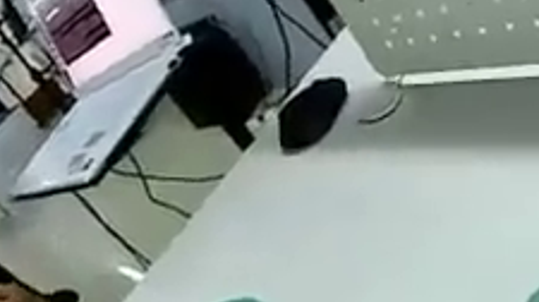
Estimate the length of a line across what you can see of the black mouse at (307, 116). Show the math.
True size ≈ 9.9 cm
Endpoints: (281, 143), (344, 81)
Size in pixels = √((344 - 281)² + (143 - 81)²) = 88 px
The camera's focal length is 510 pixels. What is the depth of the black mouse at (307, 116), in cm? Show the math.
Distance from the camera = focal length · true size / size in pixels = 510 · 9.9 / 88 = 57.4 cm
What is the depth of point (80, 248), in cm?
295.3
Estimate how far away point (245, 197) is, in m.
0.521
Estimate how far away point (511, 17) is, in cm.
34.1
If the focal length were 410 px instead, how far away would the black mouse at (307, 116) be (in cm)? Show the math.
Distance from the camera = focal length · true size / size in pixels = 410 · 9.9 / 88 = 46.1 cm
